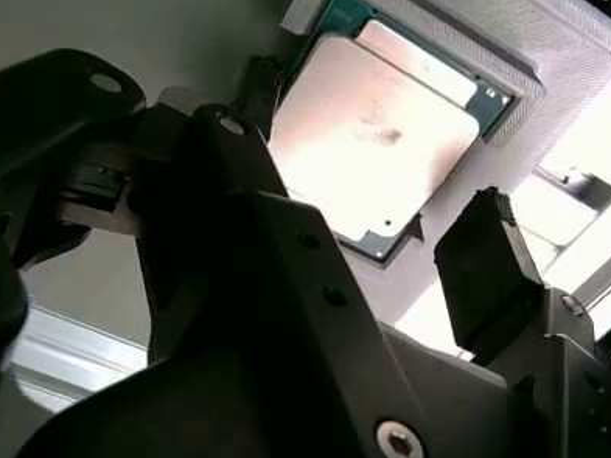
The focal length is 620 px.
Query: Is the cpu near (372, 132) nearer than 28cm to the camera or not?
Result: yes
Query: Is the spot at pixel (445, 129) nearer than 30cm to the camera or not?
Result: yes
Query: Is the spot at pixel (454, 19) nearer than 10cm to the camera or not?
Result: no
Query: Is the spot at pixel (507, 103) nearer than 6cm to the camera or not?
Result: no
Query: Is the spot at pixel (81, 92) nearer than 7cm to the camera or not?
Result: no
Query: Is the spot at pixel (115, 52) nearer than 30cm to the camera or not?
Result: yes
